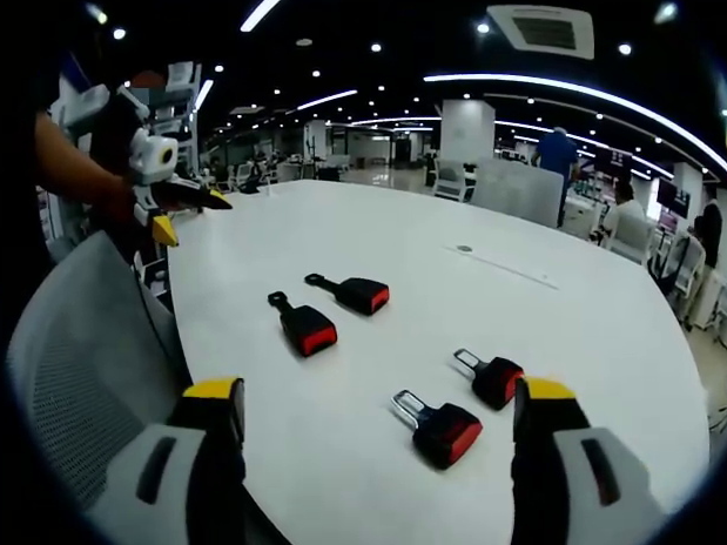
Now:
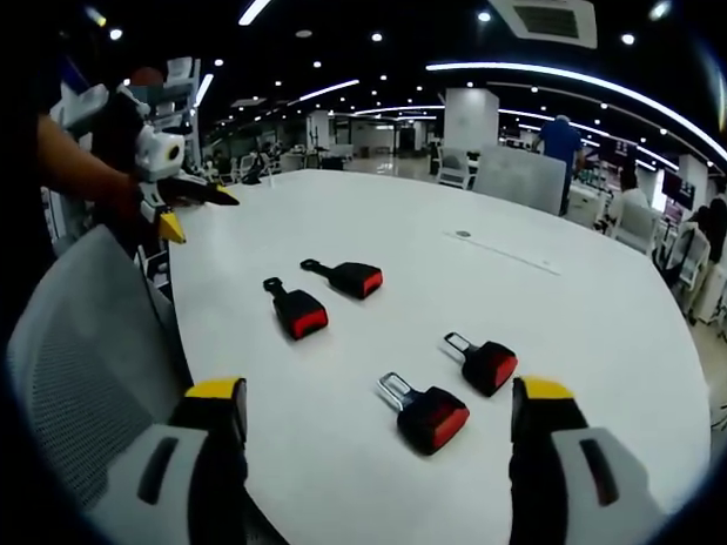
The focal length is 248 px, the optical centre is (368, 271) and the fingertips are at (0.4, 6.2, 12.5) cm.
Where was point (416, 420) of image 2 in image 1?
[431, 436]
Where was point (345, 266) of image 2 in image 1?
[352, 281]
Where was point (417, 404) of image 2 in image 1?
[432, 421]
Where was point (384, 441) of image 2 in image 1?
[398, 456]
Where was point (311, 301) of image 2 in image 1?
[320, 317]
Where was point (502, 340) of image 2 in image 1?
[507, 354]
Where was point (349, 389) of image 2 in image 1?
[361, 406]
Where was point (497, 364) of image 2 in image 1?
[506, 380]
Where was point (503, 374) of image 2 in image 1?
[512, 388]
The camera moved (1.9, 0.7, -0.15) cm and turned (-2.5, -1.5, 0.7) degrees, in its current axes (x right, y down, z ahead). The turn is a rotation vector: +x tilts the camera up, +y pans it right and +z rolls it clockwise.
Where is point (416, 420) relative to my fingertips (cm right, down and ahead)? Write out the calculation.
Same point in image 1: (431, 436)
Lens distortion: too large to triangulate
Depth ≈ 16.4 cm
Right of the camera ≈ 3.7 cm
Down from the camera ≈ 11.5 cm
Offset = (right, down, depth) - fingertips = (3.7, 11.5, 16.4) - (0.4, 6.2, 12.5) = (3.3, 5.3, 3.9) cm
Between the fingers? no
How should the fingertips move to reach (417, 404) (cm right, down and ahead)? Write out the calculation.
Same point in image 1: (432, 421)
Lens distortion: too large to triangulate
Depth ≈ 17.8 cm
Right of the camera ≈ 4.0 cm
Down from the camera ≈ 10.8 cm
Offset = (right, down, depth) - fingertips = (4.0, 10.8, 17.8) - (0.4, 6.2, 12.5) = (3.6, 4.6, 5.3) cm
Between the fingers? no
